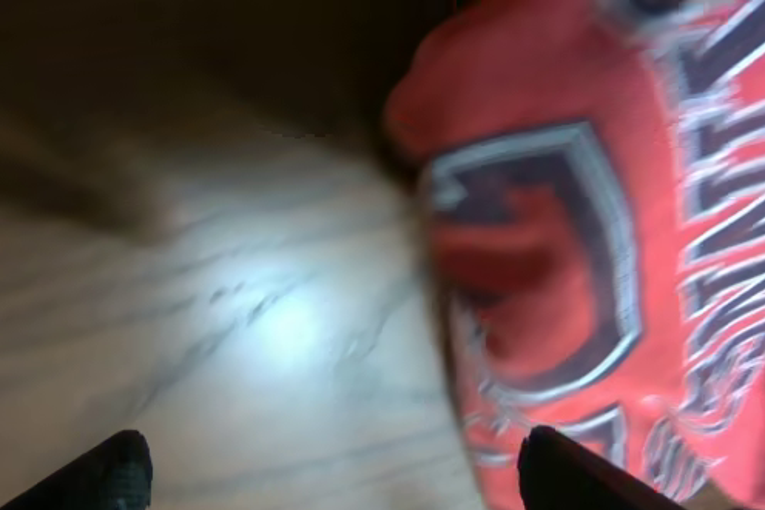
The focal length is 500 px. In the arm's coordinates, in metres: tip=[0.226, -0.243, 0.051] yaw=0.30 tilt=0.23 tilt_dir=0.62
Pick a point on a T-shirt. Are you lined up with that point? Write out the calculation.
T-shirt: pixel (608, 124)
Going straight down, the gripper lands at: (290, 313)
Error right in the picture ~ 0.054 m
Error up in the picture ~ 0.059 m
Picture right, in the arm's axes = (cos(yaw), sin(yaw)) = (cos(0.30), sin(0.30)) = (0.955, 0.296)
Picture up, in the arm's axes = (-sin(yaw), cos(yaw)) = (-0.296, 0.955)
Move = error right * picture right + error up * picture up = 0.054 * (0.955, 0.296) + 0.059 * (-0.296, 0.955) = (0.034, 0.072) m
Goal = tip + move = (0.226, -0.243) + (0.034, 0.072) = (0.260, -0.171) m
Distance to move = sqrt(0.034**2 + 0.072**2) = 0.080 m
Lined up (within 0.02 m)? 0.080 >= 0.02, so no
